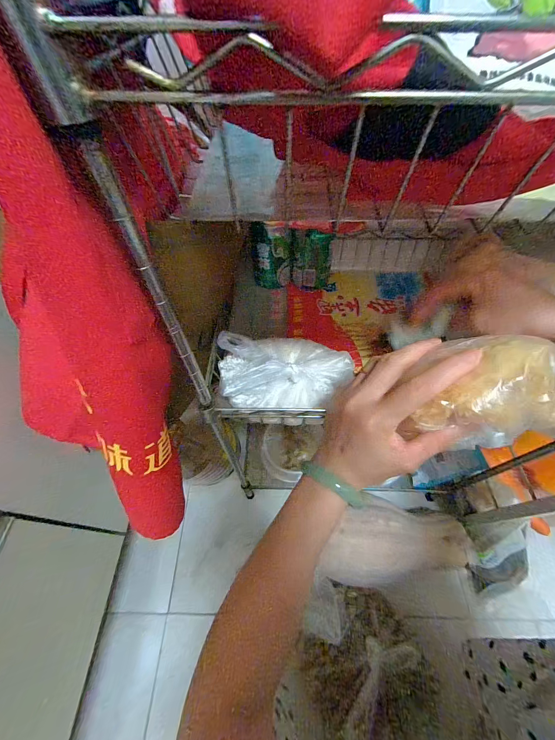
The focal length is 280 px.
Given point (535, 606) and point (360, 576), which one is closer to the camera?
point (360, 576)

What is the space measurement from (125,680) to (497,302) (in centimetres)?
81.3

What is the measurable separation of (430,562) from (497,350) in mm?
519

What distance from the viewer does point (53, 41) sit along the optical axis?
3.28 inches

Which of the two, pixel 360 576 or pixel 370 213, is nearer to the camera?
pixel 370 213

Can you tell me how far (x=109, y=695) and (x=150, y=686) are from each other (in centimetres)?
6.5

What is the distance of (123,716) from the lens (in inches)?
18.82

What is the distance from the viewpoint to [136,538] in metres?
0.62

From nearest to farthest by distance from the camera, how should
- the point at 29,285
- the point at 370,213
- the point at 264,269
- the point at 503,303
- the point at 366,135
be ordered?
the point at 29,285 → the point at 366,135 → the point at 370,213 → the point at 503,303 → the point at 264,269

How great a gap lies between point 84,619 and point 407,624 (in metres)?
0.55

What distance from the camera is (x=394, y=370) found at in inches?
9.07

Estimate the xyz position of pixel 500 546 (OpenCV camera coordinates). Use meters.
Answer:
(0.415, 0.329, 0.526)

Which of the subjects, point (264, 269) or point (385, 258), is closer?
point (264, 269)

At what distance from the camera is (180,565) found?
0.60 metres

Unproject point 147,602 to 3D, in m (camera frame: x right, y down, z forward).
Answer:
(-0.258, 0.462, 0.560)

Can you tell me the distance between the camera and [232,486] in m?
0.67

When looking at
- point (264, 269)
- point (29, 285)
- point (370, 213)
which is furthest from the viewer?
point (264, 269)

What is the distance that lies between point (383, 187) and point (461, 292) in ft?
0.50

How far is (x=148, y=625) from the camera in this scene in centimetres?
54.1

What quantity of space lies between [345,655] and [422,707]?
4.65 inches

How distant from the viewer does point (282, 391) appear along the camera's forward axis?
0.33 meters

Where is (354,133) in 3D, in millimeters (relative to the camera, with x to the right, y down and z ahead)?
(51, -155, 185)

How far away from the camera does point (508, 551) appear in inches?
20.87
